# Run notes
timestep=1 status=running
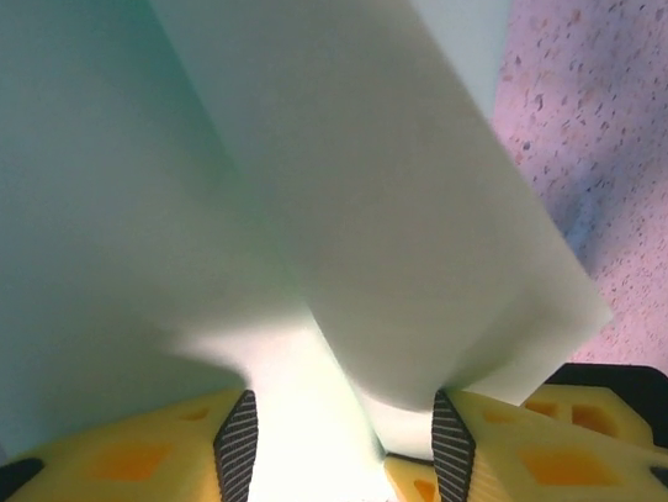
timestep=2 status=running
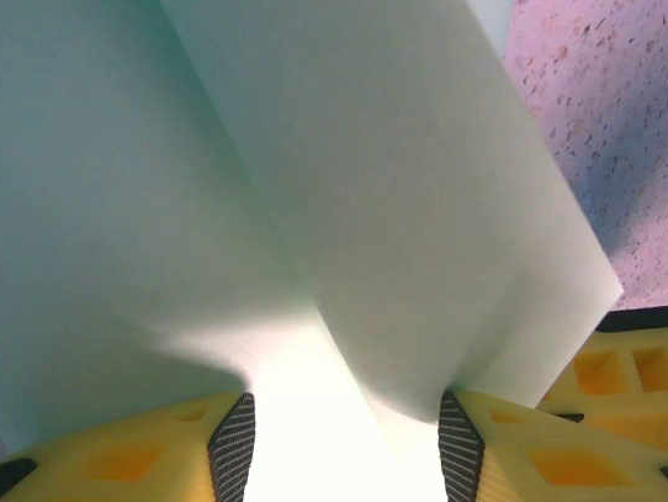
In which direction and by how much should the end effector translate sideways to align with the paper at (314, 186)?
Left by 0.5 centimeters
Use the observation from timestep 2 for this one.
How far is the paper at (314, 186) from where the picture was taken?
8.0 centimeters
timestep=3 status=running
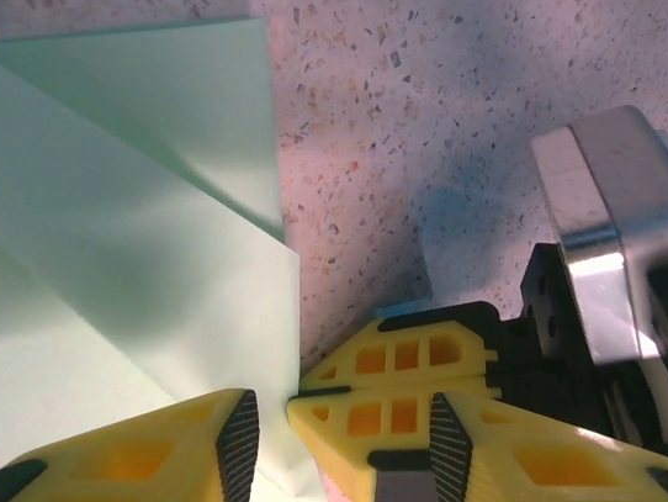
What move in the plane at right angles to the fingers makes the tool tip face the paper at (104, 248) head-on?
Left by 5.2 centimeters, up by 2.3 centimeters
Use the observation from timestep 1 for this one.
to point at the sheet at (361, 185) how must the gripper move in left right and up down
Right by 0.2 centimeters, up by 4.6 centimeters
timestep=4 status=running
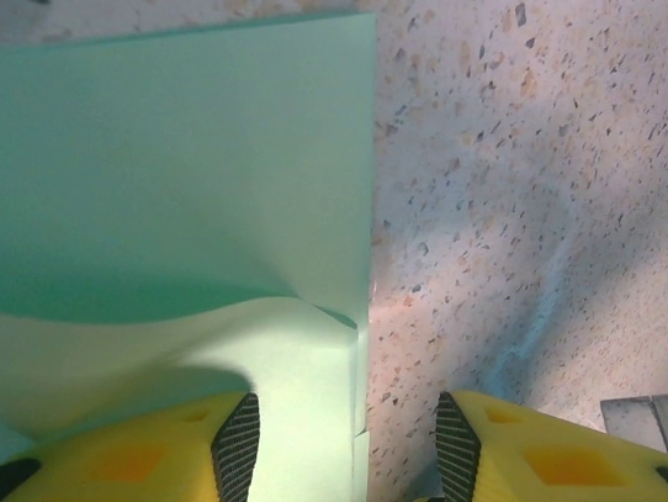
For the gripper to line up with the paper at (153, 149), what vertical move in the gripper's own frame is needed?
Up by 5.4 centimeters
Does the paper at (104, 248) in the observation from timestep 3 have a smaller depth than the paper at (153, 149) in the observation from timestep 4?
No
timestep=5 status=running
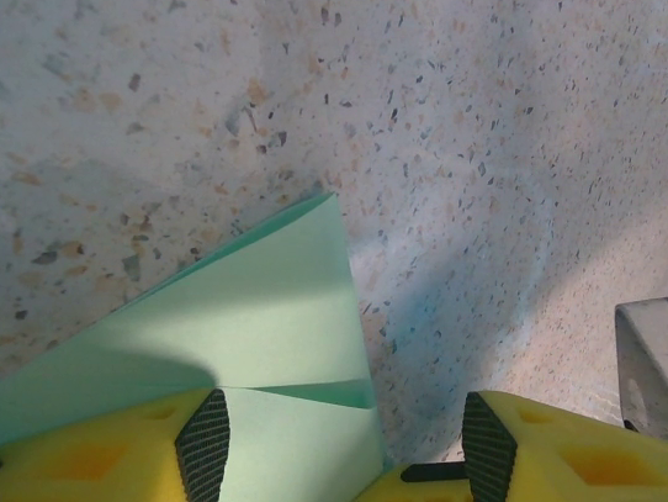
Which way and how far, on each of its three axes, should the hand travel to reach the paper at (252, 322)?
Left by 1.8 centimeters, up by 1.4 centimeters, forward by 0.9 centimeters
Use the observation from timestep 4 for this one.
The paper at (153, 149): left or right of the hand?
Left
